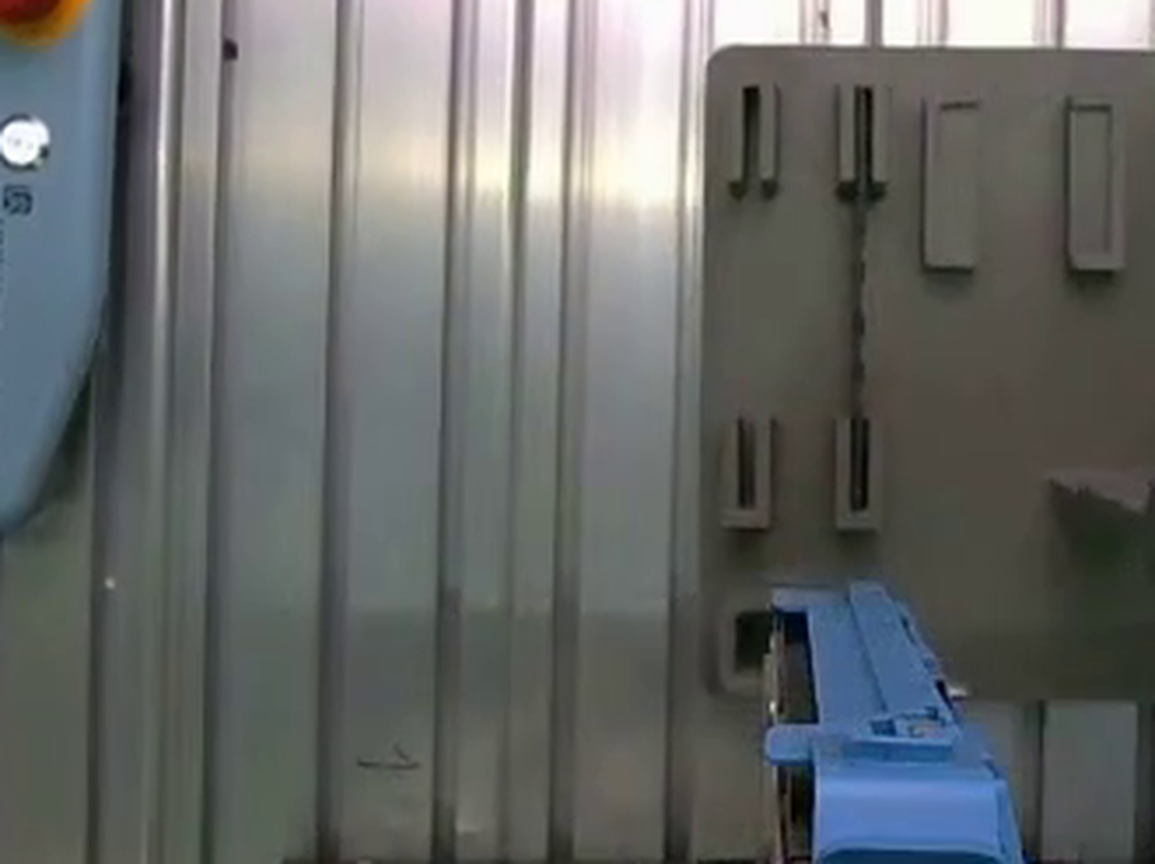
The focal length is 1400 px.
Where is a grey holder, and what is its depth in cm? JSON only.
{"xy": [1020, 390], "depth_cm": 46.4}
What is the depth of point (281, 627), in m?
0.474
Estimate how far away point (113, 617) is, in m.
0.475
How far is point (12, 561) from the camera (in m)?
0.474
